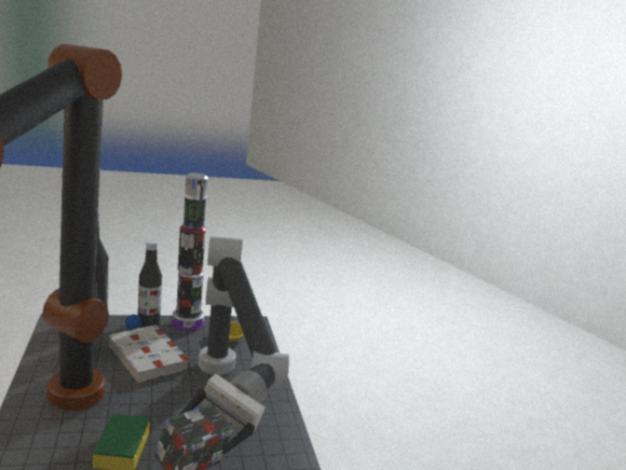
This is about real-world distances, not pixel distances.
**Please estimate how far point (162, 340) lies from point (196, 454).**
1.8 feet

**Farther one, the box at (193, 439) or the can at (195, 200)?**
The can, I'd say.

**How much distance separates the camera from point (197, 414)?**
Close to 3.0 feet.

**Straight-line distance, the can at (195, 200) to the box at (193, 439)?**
Looks like 2.2 feet.

